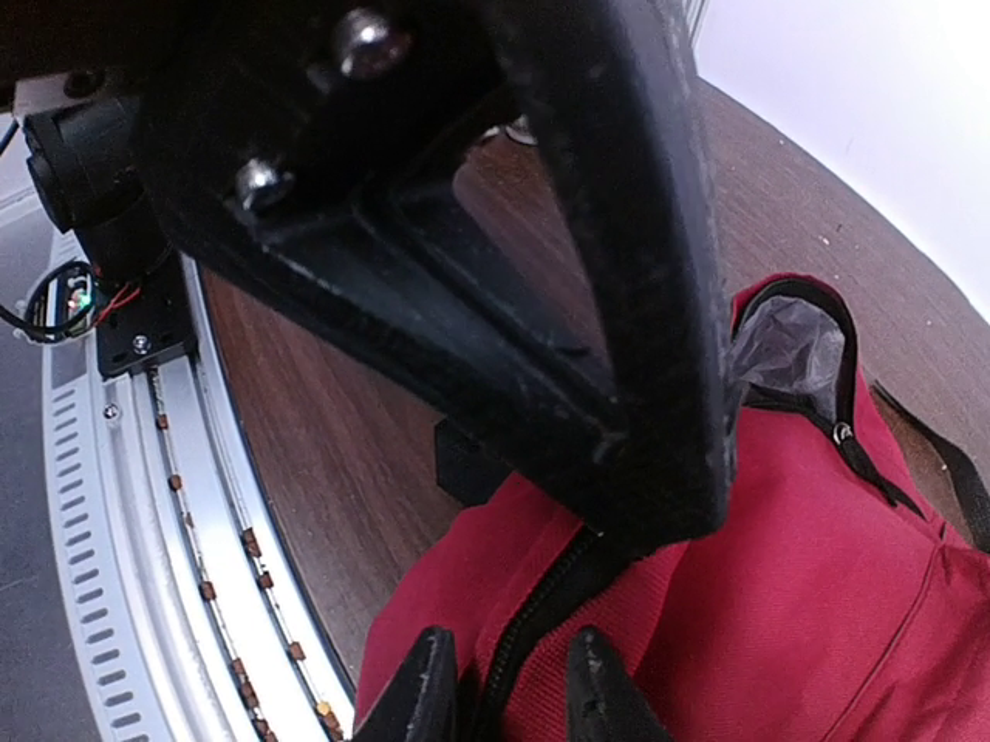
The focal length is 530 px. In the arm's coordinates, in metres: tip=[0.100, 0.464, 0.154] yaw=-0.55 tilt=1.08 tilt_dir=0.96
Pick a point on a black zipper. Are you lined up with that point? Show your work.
Black zipper: pixel (542, 619)
Where the gripper would land, going straight down: (510, 648)
Offset right in the picture ~ 0.005 m
Offset up in the picture ~ 0.005 m
Picture right, in the arm's axes = (cos(yaw), sin(yaw)) = (cos(-0.55), sin(-0.55)) = (0.853, -0.523)
Picture up, in the arm's axes = (-sin(yaw), cos(yaw)) = (0.523, 0.853)
Move = offset right * picture right + offset up * picture up = 0.005 * (0.853, -0.523) + 0.005 * (0.523, 0.853) = (0.007, 0.002) m
New position = tip + move = (0.100, 0.464) + (0.007, 0.002) = (0.107, 0.466) m
Length of the move = sqrt(0.007**2 + 0.002**2) = 0.007 m
Lined up (within 0.02 m)? 0.007 < 0.02, so yes
